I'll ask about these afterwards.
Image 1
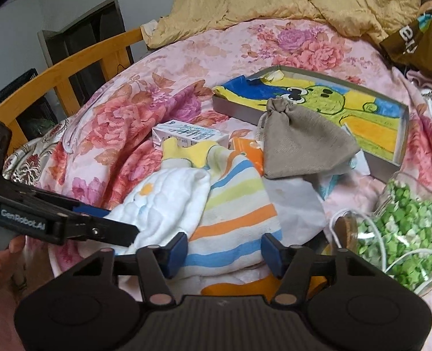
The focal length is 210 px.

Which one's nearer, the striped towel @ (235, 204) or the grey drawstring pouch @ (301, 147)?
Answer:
The striped towel.
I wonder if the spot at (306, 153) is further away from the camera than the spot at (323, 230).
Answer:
Yes.
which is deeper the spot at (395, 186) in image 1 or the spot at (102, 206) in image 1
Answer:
The spot at (102, 206) in image 1.
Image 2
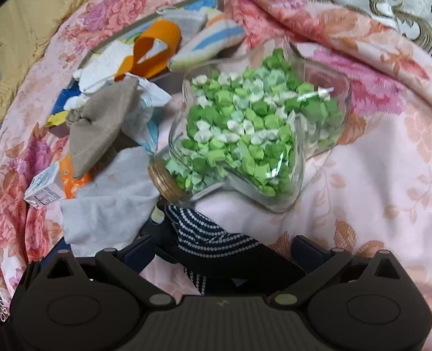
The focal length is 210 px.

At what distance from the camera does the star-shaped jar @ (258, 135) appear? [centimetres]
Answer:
14.4 centimeters.
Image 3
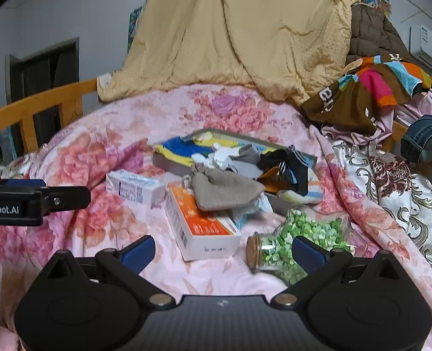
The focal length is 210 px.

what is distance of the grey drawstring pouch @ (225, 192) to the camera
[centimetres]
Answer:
34.0 centimeters.
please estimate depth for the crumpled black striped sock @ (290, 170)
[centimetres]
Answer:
35.5 centimeters.
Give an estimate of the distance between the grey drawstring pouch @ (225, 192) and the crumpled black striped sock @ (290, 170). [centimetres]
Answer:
11.9 centimeters.
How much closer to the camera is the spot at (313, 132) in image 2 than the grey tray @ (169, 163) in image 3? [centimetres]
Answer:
34.2 centimeters.
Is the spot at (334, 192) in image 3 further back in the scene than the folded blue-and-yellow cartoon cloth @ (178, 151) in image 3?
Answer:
No.
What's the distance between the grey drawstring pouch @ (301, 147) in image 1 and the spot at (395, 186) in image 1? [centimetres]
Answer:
12.1 centimeters.
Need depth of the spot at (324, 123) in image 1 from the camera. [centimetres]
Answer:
22.9 centimeters.
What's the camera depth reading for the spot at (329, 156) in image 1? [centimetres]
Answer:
20.7 centimeters.
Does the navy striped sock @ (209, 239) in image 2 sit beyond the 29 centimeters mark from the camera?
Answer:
No.
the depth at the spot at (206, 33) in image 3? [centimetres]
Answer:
93.6 centimeters.
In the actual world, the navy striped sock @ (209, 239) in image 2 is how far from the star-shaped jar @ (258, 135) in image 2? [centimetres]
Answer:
8.9 centimeters.
